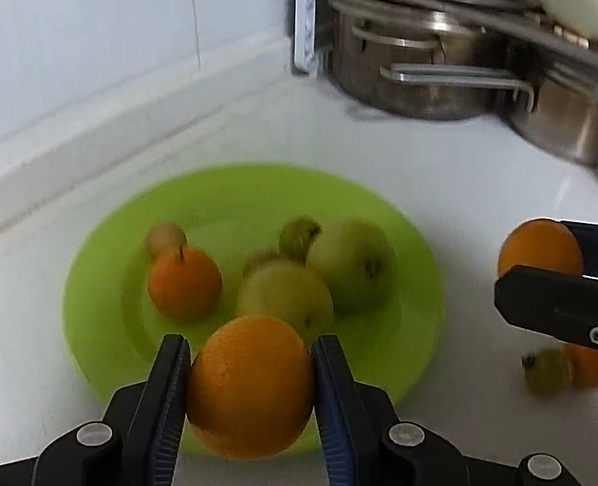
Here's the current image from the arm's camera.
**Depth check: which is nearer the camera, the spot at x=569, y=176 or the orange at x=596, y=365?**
the orange at x=596, y=365

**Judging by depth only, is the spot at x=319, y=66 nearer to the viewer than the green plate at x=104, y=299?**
no

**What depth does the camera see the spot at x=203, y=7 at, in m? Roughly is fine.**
0.39 metres

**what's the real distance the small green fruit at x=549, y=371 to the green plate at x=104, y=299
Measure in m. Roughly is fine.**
0.25 metres

